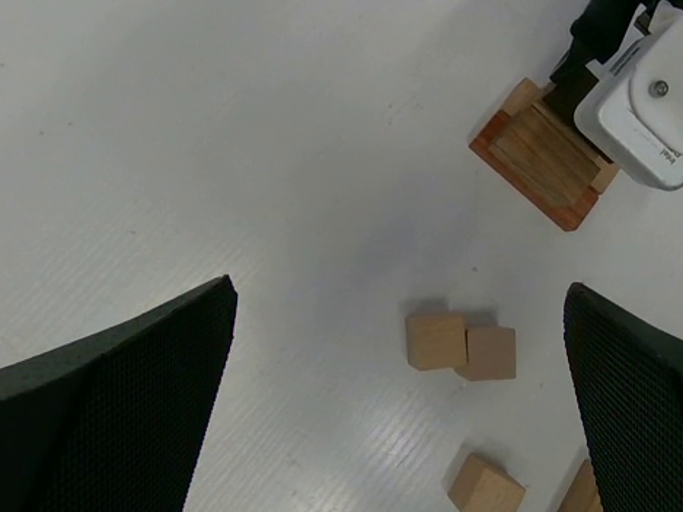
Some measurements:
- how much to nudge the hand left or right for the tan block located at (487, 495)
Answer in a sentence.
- The side-to-side move that centers the gripper on the tan block located at (487, 495) is 0.045m to the right.
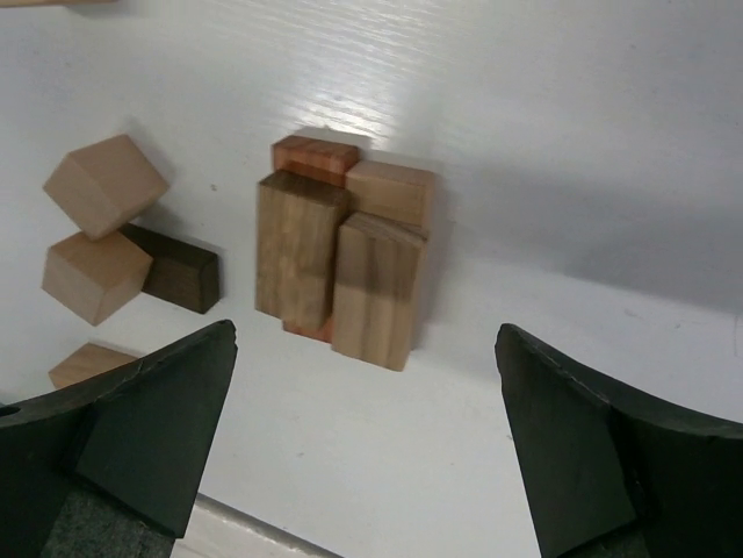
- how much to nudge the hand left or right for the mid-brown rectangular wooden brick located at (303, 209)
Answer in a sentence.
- The side-to-side move that centers the gripper on the mid-brown rectangular wooden brick located at (303, 209) is 0.022m to the left.
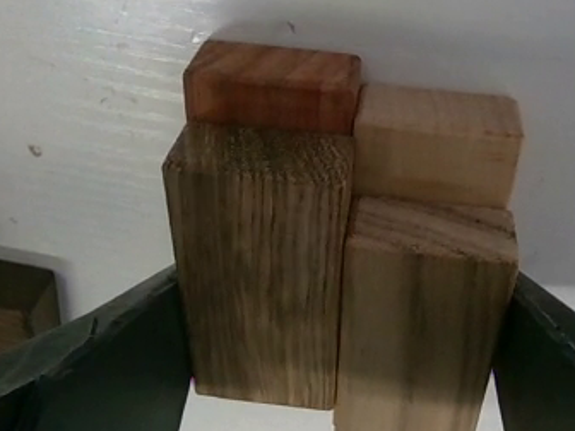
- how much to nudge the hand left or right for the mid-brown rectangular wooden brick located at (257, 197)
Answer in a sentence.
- The side-to-side move that centers the gripper on the mid-brown rectangular wooden brick located at (257, 197) is 0.013m to the left.
